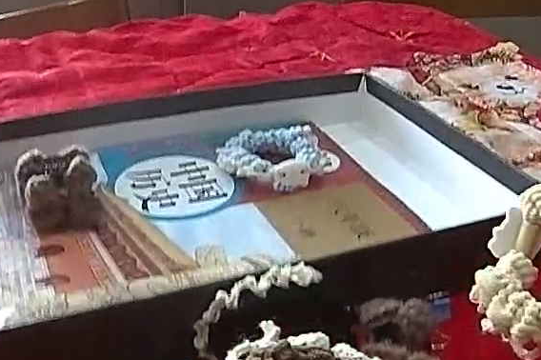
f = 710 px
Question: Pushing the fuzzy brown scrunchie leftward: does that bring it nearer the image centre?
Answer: no

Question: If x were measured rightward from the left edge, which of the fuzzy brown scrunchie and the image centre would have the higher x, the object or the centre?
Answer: the centre

